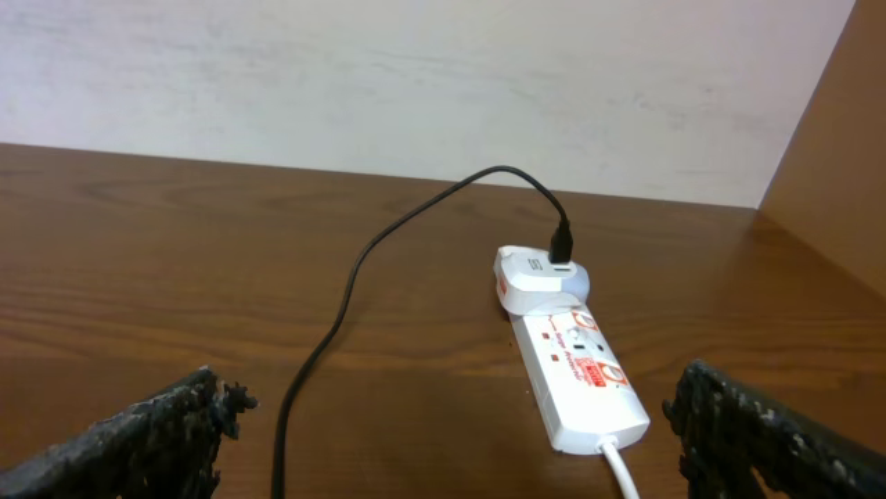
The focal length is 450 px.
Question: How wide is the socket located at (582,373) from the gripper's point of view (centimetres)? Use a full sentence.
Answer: The width across the socket located at (582,373) works out to 6.6 cm.

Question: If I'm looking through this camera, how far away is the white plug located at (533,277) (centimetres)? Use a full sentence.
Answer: From the lens, the white plug located at (533,277) is about 34.7 cm away.

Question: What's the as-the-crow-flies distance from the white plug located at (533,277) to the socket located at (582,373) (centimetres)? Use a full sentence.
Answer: The distance separating the white plug located at (533,277) and the socket located at (582,373) is roughly 7.9 cm.

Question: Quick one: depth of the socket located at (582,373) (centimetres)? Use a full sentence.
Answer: Seen from the camera, the socket located at (582,373) lies at a depth of 30.4 cm.

